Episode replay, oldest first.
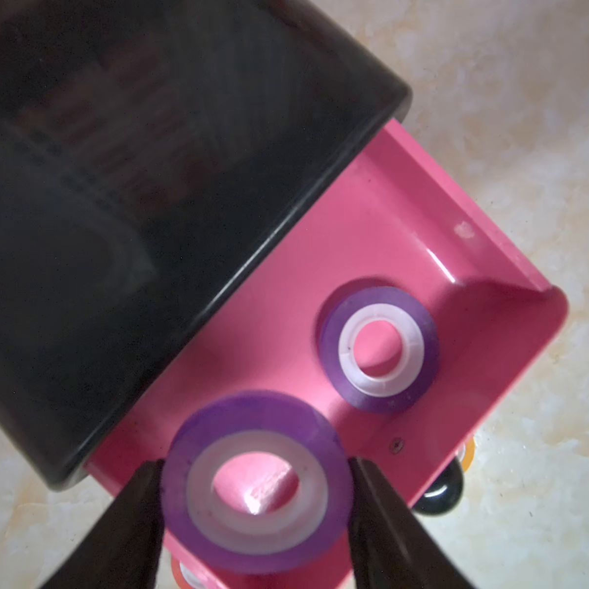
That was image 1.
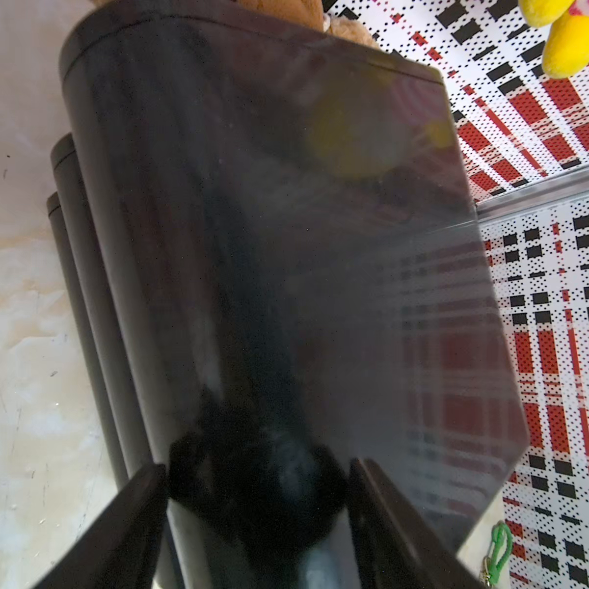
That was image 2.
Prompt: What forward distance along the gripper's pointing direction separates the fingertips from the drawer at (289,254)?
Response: 1.4 inches

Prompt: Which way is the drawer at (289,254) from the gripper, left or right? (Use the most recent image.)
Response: right

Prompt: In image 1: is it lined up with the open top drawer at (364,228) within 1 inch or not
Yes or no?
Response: no

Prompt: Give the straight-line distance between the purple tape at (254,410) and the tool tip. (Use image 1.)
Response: 1.1 inches

